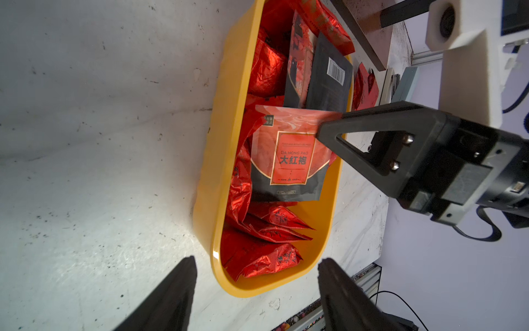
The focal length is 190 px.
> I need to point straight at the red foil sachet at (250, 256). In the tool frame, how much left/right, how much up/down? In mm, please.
8 to the left, 46 down
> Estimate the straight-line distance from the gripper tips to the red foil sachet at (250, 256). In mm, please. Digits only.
63
